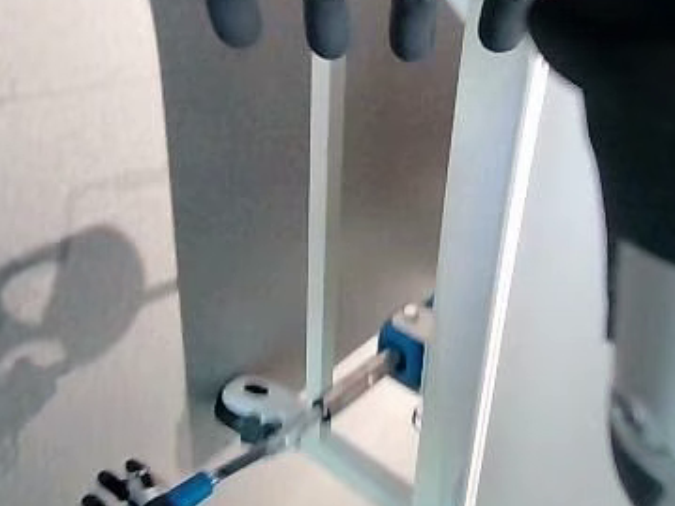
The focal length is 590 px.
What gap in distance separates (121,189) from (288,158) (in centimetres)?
24.9

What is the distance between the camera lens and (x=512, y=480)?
36.9 centimetres

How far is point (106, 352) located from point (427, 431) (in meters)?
0.493

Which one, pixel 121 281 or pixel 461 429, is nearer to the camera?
pixel 461 429

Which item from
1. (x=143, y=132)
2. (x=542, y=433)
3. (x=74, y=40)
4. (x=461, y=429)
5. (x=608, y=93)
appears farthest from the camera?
(x=143, y=132)

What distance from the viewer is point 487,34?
0.155 m

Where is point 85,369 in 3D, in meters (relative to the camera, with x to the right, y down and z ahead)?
(-0.309, 0.143, 0.758)

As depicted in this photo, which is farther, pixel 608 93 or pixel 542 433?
pixel 542 433

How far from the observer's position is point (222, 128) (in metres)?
0.764

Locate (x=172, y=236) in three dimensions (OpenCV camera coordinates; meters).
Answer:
(-0.211, -0.023, 0.773)

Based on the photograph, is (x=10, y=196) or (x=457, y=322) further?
(x=10, y=196)

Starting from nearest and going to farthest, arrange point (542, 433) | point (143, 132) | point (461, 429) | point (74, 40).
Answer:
1. point (542, 433)
2. point (461, 429)
3. point (74, 40)
4. point (143, 132)

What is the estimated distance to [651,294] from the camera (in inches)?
2.85

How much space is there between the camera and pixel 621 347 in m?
0.081

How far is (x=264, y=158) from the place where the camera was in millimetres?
831

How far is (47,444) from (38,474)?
0.142 feet

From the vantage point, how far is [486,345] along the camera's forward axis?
1.176 ft

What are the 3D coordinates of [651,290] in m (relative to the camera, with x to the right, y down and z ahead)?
(0.040, 0.005, 0.072)

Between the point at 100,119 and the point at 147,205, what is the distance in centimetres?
11.9

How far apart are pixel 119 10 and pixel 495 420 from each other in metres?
0.543

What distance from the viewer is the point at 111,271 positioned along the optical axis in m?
0.732

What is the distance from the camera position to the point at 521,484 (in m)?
0.365

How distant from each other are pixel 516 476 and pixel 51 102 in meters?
0.552
